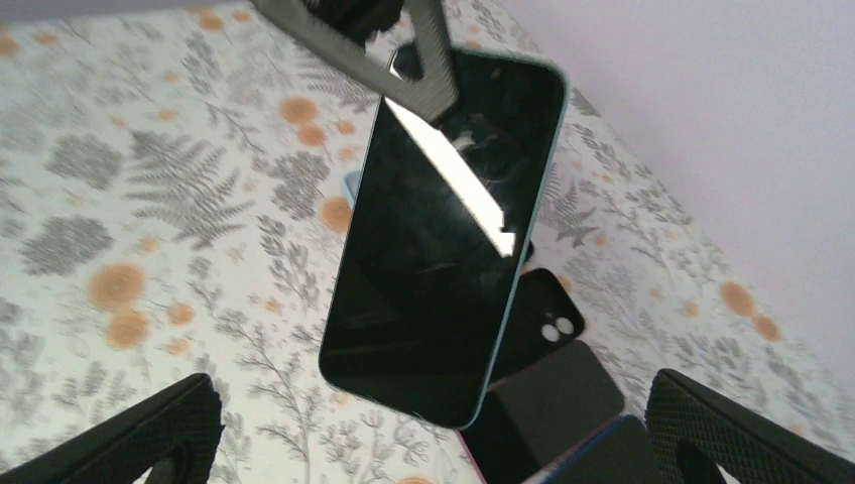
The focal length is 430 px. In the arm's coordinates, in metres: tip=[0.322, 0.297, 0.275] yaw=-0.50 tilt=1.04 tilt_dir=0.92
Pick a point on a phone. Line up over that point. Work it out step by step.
Phone: at (453, 176)
Going straight down, the gripper lands: below the picture
Offset right in the picture ~ 0.011 m
Offset up in the picture ~ 0.088 m
Picture right, in the arm's axes = (cos(yaw), sin(yaw)) = (cos(-0.50), sin(-0.50)) = (0.878, -0.479)
Picture up, in the arm's axes = (-sin(yaw), cos(yaw)) = (0.479, 0.878)
Move = offset right * picture right + offset up * picture up = 0.011 * (0.878, -0.479) + 0.088 * (0.479, 0.878) = (0.052, 0.072) m
New position = tip + move = (0.322, 0.297) + (0.052, 0.072) = (0.374, 0.369) m
Length of the move = sqrt(0.052**2 + 0.072**2) = 0.089 m
Lined up before the move (within 0.02 m)? 0.089 >= 0.02, so no
